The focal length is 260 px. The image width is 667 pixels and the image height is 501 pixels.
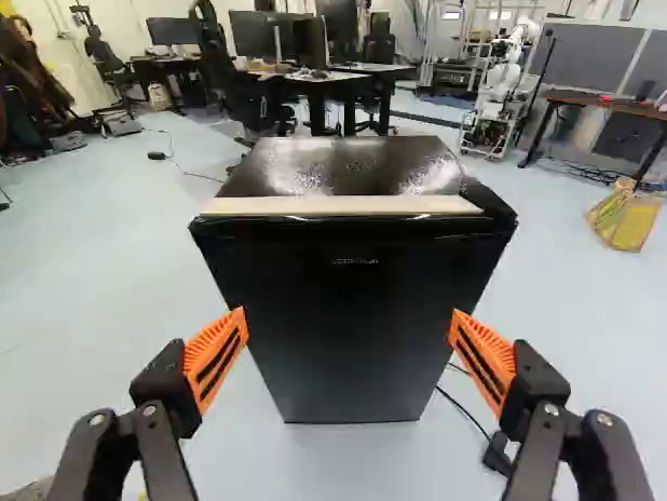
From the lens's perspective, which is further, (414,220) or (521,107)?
(521,107)

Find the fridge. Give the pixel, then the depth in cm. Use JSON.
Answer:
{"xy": [338, 168], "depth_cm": 51.1}

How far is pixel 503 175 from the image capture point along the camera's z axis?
2.40m

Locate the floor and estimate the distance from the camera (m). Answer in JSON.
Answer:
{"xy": [122, 348], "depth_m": 1.120}

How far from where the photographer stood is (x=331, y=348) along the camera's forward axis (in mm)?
551

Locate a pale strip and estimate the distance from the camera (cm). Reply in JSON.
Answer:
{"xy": [338, 205], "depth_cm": 40.3}

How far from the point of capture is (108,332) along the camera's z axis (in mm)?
1192

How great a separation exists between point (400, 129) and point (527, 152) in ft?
5.56

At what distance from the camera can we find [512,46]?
2.02 m

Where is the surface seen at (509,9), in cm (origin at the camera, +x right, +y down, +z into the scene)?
(315.5, -432.5, 447.9)

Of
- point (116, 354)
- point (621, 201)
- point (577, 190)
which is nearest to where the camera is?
point (116, 354)

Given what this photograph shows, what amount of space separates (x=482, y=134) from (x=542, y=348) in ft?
7.63

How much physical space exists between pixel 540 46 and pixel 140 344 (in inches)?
142.49

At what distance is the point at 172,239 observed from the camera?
69.17 inches

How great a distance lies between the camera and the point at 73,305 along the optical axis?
1.34 meters

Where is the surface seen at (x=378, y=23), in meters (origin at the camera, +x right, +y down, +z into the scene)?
(0.451, -2.264, 2.623)

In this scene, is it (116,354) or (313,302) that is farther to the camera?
(116,354)

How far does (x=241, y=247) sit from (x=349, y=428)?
76.9 centimetres

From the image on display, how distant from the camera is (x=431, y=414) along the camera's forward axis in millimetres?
851

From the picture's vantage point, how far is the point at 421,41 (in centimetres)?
553.0
